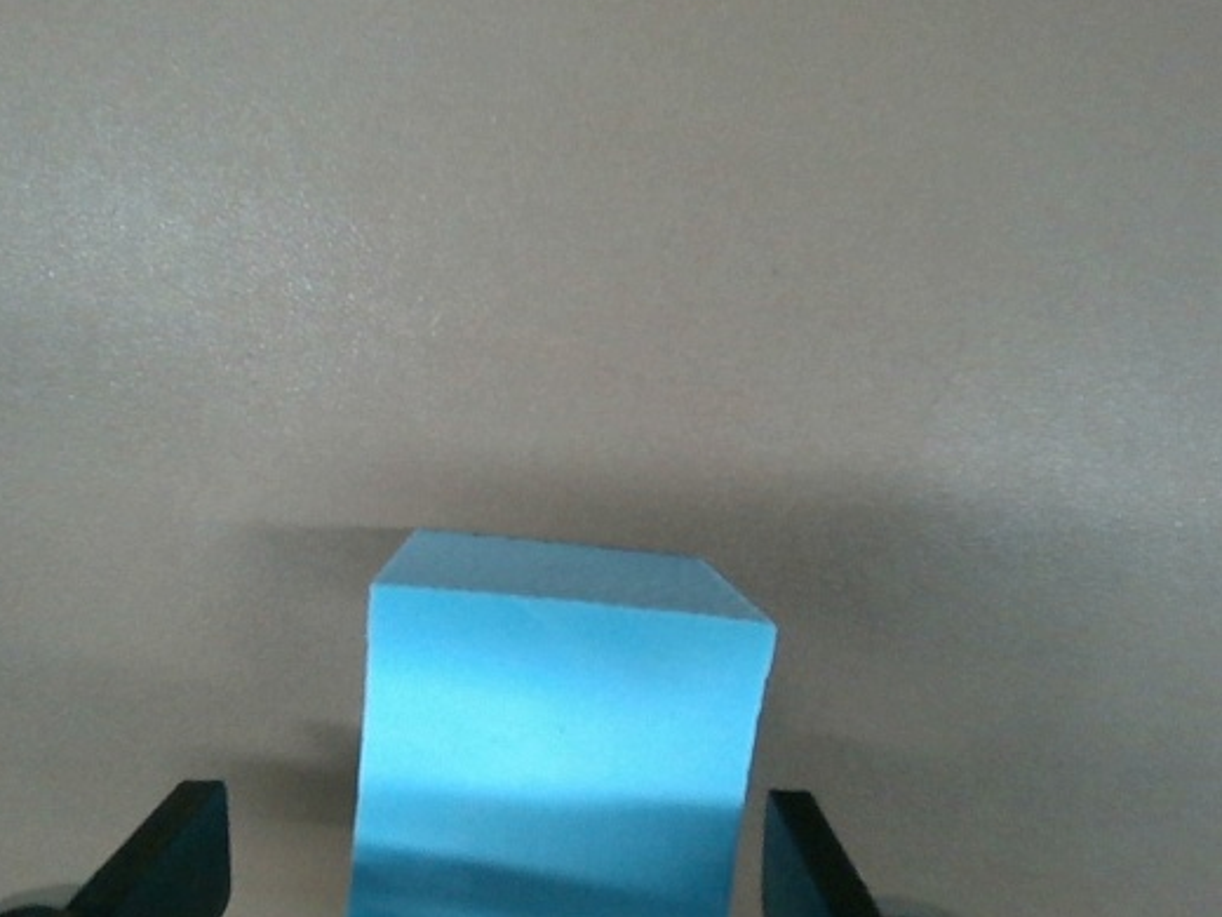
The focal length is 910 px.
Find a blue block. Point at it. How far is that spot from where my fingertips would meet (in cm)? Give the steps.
Where the fingertips would meet: at (497, 843), depth ≈ 16.4 cm
Blue block: at (565, 690), depth ≈ 12.9 cm
Forward = object depth - fingertip depth = 12.9 - 16.4 = -3.5 cm
Right of the fingertips ≈ 1.2 cm
Down from the fingertips ≈ -3.5 cm
Total distance = √(forward² + right² + down²) = √((-3.5)² + 1.2² + (-3.5)²) = 5.1 cm
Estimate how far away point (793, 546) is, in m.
0.192
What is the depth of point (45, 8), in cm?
17.6
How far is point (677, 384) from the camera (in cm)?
18.8
